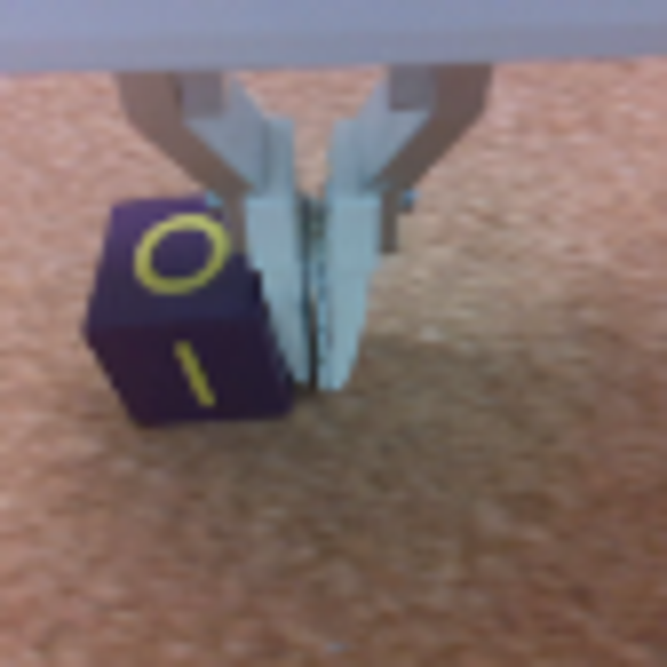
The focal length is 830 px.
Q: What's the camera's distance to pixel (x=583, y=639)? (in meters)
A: 0.143 m, roughly.
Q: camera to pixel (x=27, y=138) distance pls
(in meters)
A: Around 0.246 m.
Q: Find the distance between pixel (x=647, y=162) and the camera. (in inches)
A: Somewhere near 8.5 in.
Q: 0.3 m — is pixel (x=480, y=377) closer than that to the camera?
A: Yes.
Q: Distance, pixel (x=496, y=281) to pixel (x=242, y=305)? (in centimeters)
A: I'd say 6.6 cm.
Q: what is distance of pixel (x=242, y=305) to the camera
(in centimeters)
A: Approximately 21.7 cm.
